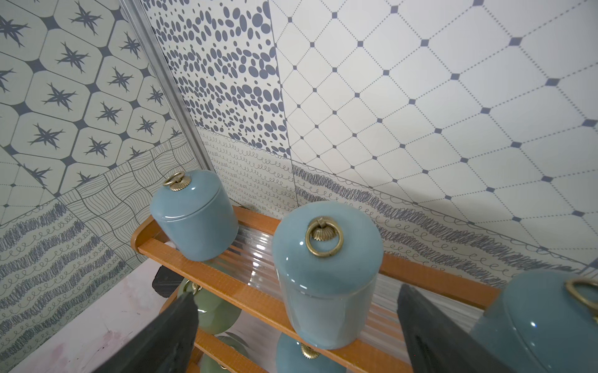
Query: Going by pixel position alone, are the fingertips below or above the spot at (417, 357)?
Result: above
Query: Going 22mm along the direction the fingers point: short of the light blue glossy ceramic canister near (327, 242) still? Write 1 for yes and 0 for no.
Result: 1
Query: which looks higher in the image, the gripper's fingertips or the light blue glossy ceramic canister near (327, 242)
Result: the light blue glossy ceramic canister near (327, 242)
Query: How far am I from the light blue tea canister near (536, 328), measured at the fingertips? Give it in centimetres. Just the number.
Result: 12.4
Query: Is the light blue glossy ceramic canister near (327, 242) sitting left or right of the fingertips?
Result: right
